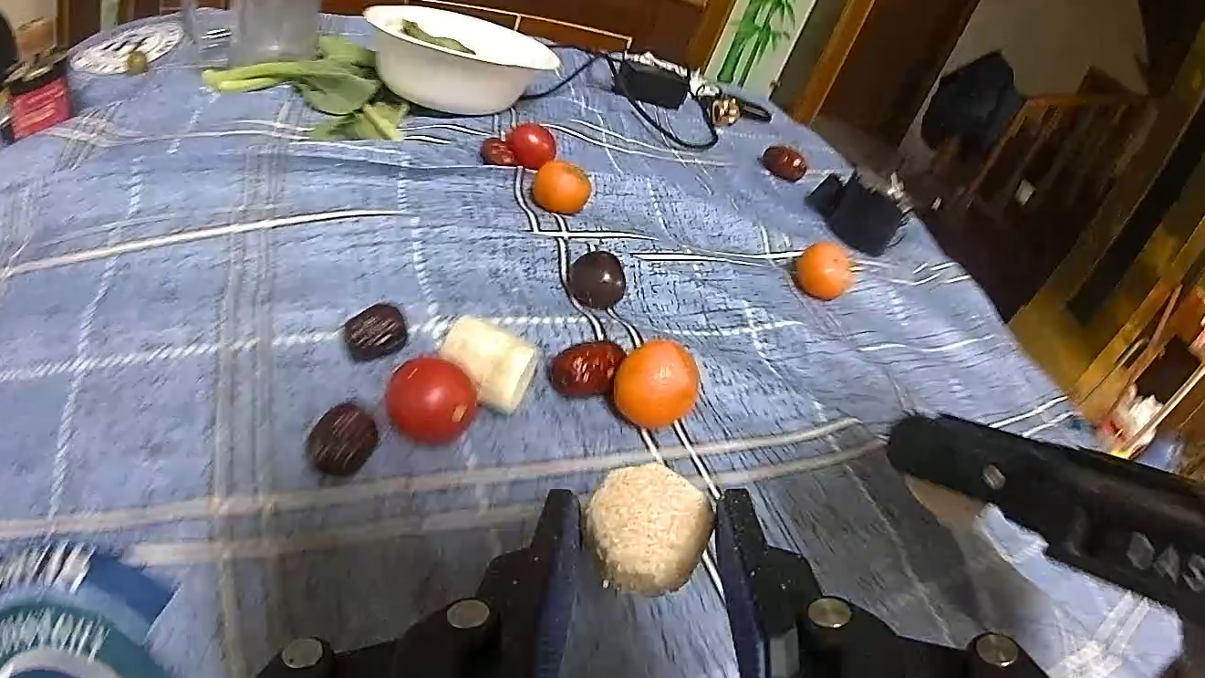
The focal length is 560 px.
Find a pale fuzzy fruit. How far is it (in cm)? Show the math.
Pixel: (649, 525)
Edge pixels: (616, 586), (674, 471)
Span in pixels = √((674 - 616)² + (586 - 471)²) = 129 px
True span ≈ 2.8 cm
Distance from the camera = focal length · true span / span in pixels = 560 · 2.8 / 129 = 12.2 cm
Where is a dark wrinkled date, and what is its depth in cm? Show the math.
Pixel: (583, 372)
Edge pixels: (549, 369), (617, 369)
Span in pixels = 617 - 549 = 68 px
True span ≈ 2.6 cm
Distance from the camera = focal length · true span / span in pixels = 560 · 2.6 / 68 = 21.4 cm
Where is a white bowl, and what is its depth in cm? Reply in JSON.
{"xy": [486, 79], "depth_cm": 32.9}
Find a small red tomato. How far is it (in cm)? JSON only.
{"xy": [431, 401], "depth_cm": 16.5}
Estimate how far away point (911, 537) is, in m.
0.22
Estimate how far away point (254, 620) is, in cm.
11.3
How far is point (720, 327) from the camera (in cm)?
28.0
